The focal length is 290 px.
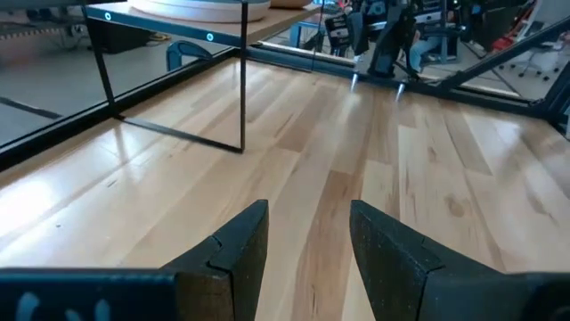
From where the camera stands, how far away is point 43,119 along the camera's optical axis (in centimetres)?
199.3

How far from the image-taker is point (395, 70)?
0.668 meters

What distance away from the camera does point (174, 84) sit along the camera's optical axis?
53.8cm

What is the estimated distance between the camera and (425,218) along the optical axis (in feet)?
1.038

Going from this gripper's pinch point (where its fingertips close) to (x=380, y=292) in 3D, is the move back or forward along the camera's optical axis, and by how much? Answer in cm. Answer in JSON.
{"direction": "back", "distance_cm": 3.0}

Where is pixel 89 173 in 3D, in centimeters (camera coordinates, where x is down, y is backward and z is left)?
(1.1, -31.5, 21.7)

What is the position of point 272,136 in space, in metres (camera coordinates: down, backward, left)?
(-0.038, -0.427, 0.022)

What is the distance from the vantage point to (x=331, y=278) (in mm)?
243

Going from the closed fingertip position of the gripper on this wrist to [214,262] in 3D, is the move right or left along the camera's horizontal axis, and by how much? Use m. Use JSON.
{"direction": "left", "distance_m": 0.026}

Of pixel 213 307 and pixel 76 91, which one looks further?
pixel 76 91

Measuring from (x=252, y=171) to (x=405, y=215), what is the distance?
0.600 feet

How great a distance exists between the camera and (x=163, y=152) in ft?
1.193

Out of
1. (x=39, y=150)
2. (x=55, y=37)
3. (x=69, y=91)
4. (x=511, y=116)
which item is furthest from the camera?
(x=55, y=37)

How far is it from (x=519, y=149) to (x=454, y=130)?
0.344 ft

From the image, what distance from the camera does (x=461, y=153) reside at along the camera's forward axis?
1.472ft

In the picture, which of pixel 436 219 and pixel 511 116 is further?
pixel 511 116

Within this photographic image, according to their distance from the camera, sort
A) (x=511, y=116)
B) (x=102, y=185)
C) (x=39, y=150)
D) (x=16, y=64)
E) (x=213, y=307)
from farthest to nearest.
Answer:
(x=16, y=64) > (x=511, y=116) > (x=39, y=150) > (x=102, y=185) > (x=213, y=307)

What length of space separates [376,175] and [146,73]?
10.096 ft

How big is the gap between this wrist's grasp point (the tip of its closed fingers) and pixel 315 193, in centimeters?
22.4

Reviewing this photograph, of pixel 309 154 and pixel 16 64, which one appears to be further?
pixel 16 64

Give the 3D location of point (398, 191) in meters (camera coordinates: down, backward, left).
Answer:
(0.035, -0.352, -0.137)

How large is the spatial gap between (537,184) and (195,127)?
493 mm

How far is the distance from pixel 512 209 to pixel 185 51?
0.635 m

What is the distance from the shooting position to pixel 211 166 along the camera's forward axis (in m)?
0.351

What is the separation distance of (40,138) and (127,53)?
3.569m

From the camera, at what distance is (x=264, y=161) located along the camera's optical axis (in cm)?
37.3

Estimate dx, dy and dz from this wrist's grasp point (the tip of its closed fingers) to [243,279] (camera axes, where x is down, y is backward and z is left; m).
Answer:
(0.007, 0.044, 0.020)
